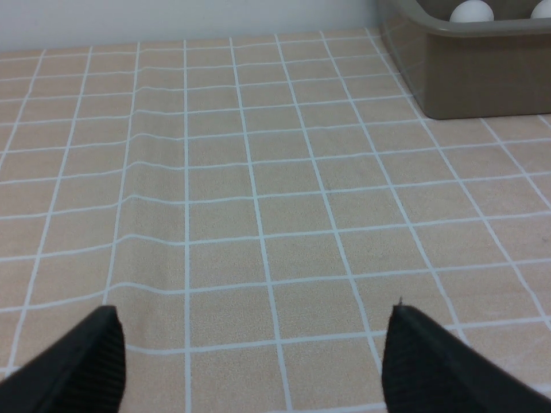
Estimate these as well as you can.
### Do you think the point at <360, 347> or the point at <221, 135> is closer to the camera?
the point at <360, 347>

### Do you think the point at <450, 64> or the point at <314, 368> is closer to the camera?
the point at <314, 368>

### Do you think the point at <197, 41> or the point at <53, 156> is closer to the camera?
the point at <53, 156>

